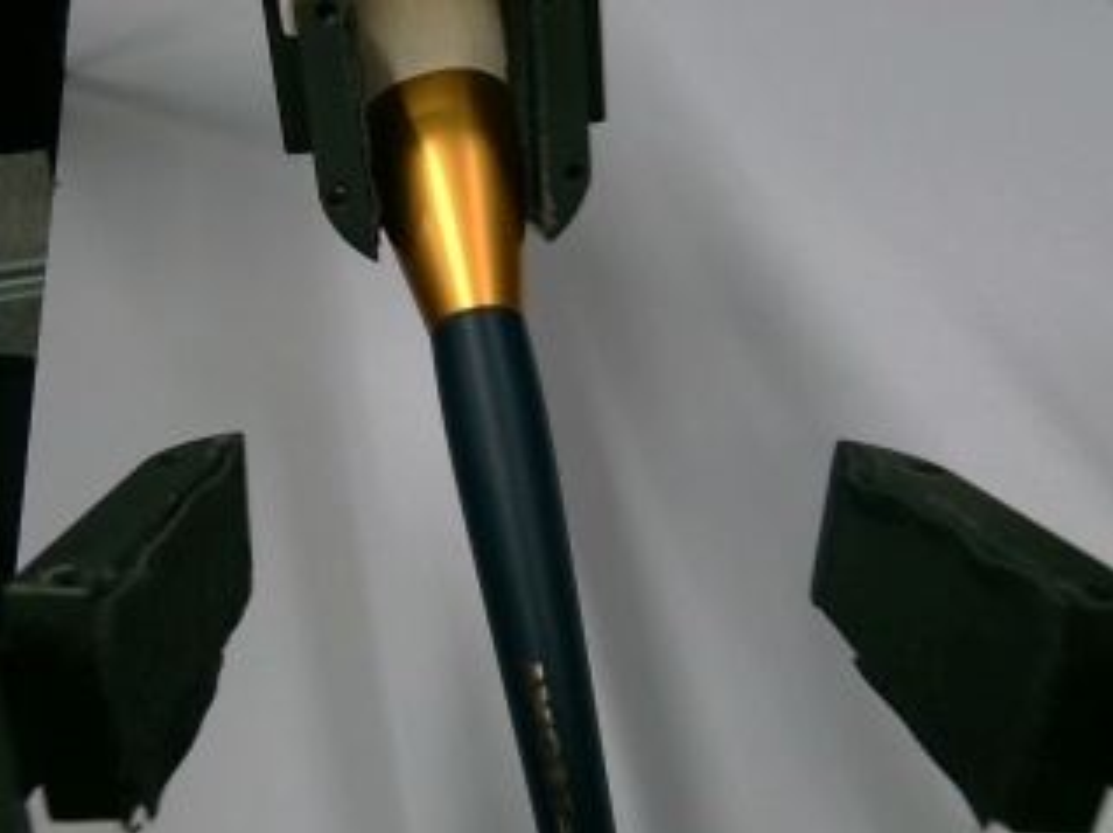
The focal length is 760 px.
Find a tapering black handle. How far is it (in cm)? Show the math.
Pixel: (498, 421)
Opposite edges: (482, 585), (571, 569)
Size in the image = √((571 − 482)² + (585 − 569)²) = 90 px
Actual size ≈ 1.3 cm
Depth = focal length × actual size / size in the image = 760 × 1.3 / 90 = 11.0 cm
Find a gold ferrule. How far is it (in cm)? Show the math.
Pixel: (446, 152)
Opposite edges: (383, 207), (514, 188)
Size in the image = √((514 − 383)² + (207 − 188)²) = 132 px
Actual size ≈ 2.2 cm
Depth = focal length × actual size / size in the image = 760 × 2.2 / 132 = 12.7 cm
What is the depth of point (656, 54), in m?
0.34
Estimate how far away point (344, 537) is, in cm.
20.8
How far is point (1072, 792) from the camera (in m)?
0.07
